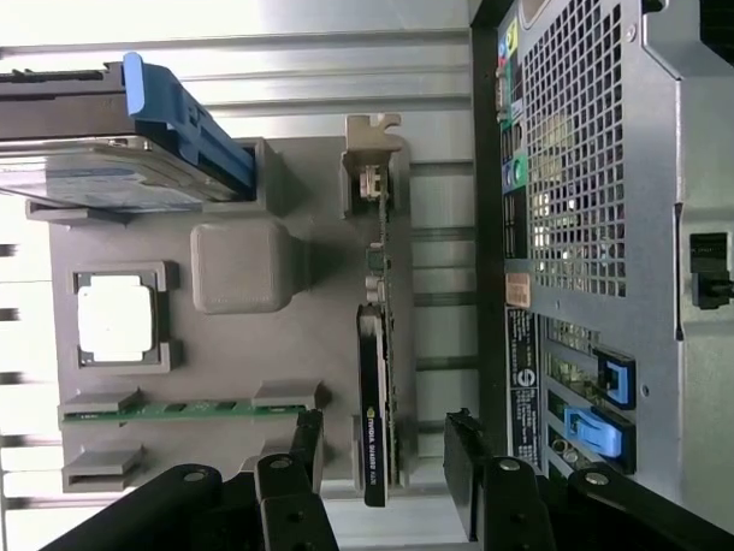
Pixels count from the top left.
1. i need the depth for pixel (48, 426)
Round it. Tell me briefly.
The camera is separated from pixel (48, 426) by 29 cm.
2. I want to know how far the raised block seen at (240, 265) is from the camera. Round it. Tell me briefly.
From the viewpoint of this photo, the raised block seen at (240, 265) is 15 cm away.
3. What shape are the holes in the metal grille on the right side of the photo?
The holes in the grille are square.
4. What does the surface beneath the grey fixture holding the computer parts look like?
It is a silvery metallic surface with long parallel grooves or slots.
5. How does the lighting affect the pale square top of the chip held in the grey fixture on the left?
The top of the chip looks overexposed, appearing almost pure white.
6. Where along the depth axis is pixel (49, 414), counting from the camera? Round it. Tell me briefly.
The distance from the camera to pixel (49, 414) is 29 cm.
